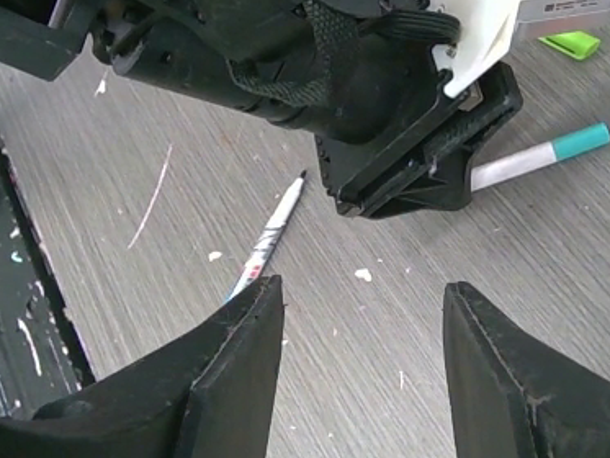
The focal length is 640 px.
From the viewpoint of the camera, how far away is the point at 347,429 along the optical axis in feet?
1.18

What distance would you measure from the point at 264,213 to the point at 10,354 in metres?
0.22

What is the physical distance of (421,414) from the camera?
342 mm

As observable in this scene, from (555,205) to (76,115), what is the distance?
378 millimetres

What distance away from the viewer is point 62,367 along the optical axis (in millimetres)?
460

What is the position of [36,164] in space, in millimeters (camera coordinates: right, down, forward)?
(-212, -52, 533)

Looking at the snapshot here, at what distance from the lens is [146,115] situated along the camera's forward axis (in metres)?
0.49

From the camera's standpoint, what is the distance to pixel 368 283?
377 mm

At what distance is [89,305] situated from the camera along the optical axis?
467mm

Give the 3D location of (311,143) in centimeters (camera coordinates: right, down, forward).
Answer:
(0.5, -5.6, 42.2)

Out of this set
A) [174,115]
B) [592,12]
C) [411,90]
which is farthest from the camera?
[174,115]

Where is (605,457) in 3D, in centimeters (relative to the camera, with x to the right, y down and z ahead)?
(2.2, 1.7, 4.5)

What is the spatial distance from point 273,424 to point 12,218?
284 millimetres

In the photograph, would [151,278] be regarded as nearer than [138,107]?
Yes

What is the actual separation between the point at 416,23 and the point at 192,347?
162 mm

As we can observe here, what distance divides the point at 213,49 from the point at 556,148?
0.21 meters

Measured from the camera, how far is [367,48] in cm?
24.3

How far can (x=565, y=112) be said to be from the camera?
1.155ft

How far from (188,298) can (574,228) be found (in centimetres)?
24.5

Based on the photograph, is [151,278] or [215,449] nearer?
[215,449]

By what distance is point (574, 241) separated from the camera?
33.1 centimetres

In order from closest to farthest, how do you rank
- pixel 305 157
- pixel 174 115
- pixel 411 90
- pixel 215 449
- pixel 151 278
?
pixel 215 449 < pixel 411 90 < pixel 305 157 < pixel 151 278 < pixel 174 115

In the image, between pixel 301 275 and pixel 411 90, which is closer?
pixel 411 90
